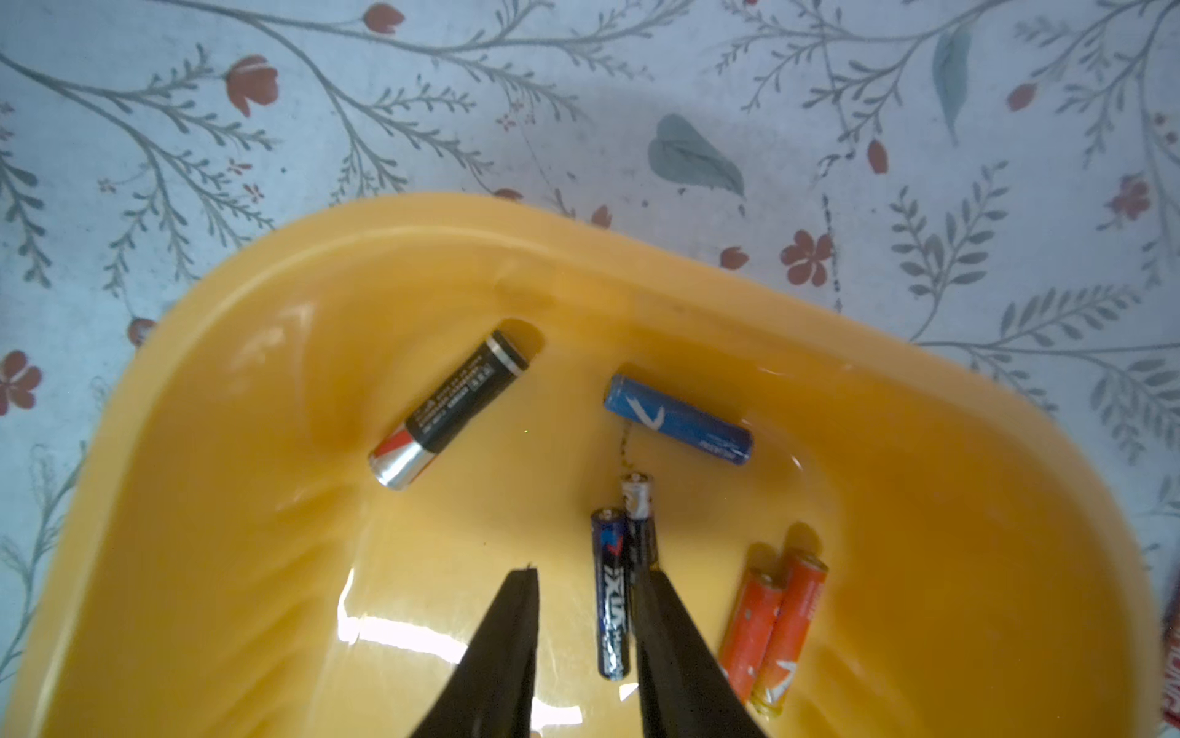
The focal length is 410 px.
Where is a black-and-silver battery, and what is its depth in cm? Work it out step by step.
Location: (447, 408)
Edge pixels: (378, 481), (514, 346)
Span in the image = sqrt((514 - 378)^2 + (481 - 346)^2) = 192 px
Physical span: about 5.0 cm
Distance = focal length * physical span / span in the image = 410 * 5.0 / 192 = 10.7 cm
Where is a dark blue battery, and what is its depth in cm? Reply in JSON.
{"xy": [611, 593], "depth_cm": 11.5}
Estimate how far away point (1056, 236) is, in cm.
13.3
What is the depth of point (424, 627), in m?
0.124
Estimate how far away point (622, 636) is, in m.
0.114
